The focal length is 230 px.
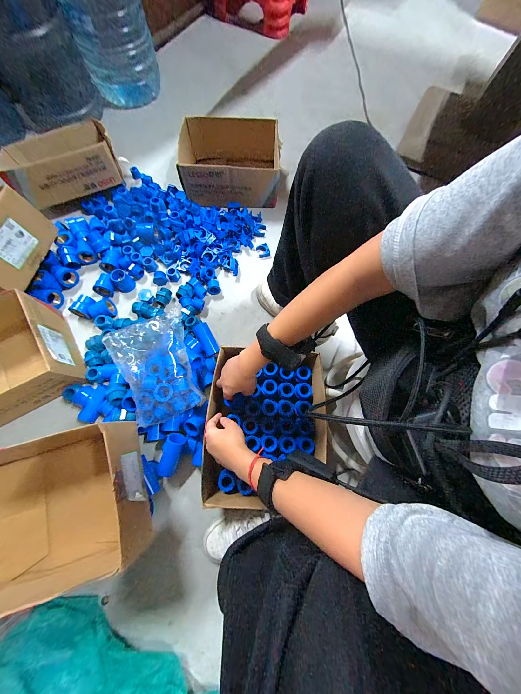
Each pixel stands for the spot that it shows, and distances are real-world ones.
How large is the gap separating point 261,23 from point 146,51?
594 millimetres

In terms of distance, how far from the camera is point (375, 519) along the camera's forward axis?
0.187 metres

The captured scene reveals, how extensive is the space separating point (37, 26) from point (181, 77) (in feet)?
2.288

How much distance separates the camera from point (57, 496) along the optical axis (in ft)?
1.454

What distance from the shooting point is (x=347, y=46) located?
1.005 meters

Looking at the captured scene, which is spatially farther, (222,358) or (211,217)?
(211,217)

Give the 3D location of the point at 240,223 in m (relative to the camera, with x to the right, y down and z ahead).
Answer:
(-0.061, -0.376, 0.693)

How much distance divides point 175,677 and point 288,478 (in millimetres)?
495

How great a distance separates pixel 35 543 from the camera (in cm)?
41.2

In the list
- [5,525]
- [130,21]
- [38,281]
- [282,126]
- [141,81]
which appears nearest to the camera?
[5,525]

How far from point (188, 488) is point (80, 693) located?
300 millimetres

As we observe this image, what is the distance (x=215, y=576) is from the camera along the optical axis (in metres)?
0.484

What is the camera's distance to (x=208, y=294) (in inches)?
25.38

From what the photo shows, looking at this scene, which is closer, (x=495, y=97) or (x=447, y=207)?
(x=447, y=207)

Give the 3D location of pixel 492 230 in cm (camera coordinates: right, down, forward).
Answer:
(16.6, -8.3, 16.2)

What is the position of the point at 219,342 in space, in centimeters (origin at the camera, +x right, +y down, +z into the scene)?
(-10.7, -1.1, 59.2)

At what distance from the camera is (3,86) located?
0.692 metres

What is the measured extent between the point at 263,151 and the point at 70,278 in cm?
72.9

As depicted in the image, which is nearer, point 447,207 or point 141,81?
point 447,207

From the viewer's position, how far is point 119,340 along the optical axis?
493mm

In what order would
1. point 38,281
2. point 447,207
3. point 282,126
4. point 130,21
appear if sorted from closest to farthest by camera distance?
point 447,207 → point 38,281 → point 130,21 → point 282,126

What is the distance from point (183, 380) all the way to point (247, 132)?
0.790 meters

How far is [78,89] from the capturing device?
0.752m
